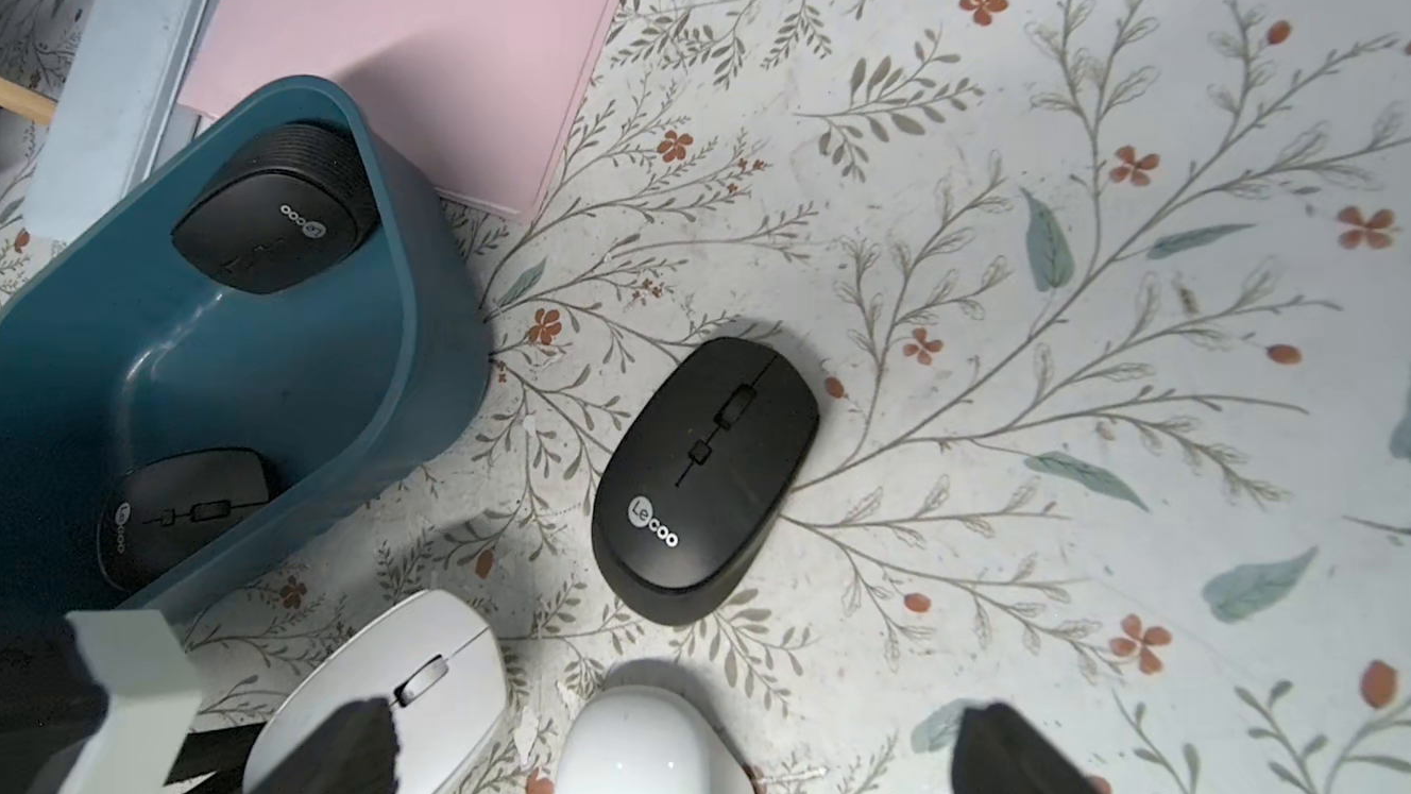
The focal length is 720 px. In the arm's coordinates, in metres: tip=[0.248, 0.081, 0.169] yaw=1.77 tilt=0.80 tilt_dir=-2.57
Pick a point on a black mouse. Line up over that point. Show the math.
Black mouse: pixel (703, 476)
Spot straight below the gripper: (852, 621)
Error right in the image ≈ -0.042 m
Error up in the image ≈ 0.043 m
Image right, in the arm's axes = (cos(yaw), sin(yaw)) = (cos(1.77), sin(1.77)) = (-0.198, 0.980)
Image up, in the arm's axes = (-sin(yaw), cos(yaw)) = (-0.980, -0.198)
Move = error right × image right + error up × image up = -0.042 × (-0.198, 0.980) + 0.043 × (-0.980, -0.198) = (-0.034, -0.050) m
New position = tip + move = (0.248, 0.081) + (-0.034, -0.050) = (0.214, 0.031) m
Length of the move = √((-0.034)² + (-0.050)²) = 0.060 m
Already lined up (within 0.02 m)? 0.060 ≥ 0.02, so no
